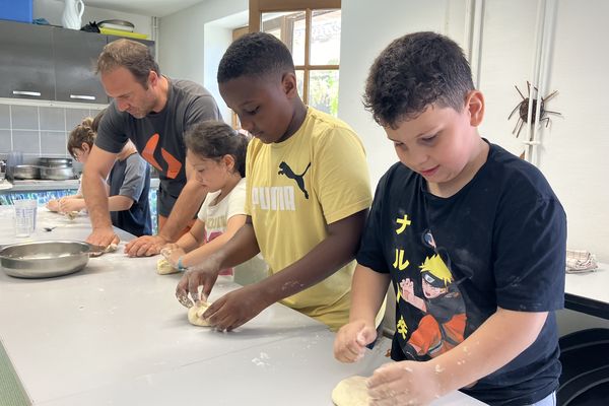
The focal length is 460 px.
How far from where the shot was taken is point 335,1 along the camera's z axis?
3154mm

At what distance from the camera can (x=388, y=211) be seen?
3.01ft

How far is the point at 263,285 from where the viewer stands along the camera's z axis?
954 mm

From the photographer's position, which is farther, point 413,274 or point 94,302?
point 94,302

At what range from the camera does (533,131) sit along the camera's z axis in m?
2.19

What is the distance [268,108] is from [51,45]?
403cm

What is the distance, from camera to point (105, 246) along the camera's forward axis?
165 centimetres

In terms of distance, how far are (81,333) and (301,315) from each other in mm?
456

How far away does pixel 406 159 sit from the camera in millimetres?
750

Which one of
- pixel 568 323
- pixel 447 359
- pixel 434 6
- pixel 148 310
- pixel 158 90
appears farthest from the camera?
pixel 434 6

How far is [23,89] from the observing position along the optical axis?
410 cm

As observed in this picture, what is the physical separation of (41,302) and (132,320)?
0.27 m

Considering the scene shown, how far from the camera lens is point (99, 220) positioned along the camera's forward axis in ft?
6.18

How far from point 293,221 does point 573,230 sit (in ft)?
5.25

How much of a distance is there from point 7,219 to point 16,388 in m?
1.15

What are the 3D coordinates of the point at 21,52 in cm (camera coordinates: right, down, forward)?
(-247, -132, 406)

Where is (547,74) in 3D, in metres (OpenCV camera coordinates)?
(1.11, -0.59, 2.12)

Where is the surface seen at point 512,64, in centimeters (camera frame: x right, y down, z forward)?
(101, -67, 226)

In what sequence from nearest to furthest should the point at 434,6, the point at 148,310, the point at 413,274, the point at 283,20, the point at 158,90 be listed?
1. the point at 413,274
2. the point at 148,310
3. the point at 158,90
4. the point at 434,6
5. the point at 283,20

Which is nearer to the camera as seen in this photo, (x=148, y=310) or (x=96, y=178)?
(x=148, y=310)

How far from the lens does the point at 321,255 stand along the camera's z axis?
0.97m

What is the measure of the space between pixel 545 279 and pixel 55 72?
15.1 feet

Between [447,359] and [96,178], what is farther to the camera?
[96,178]
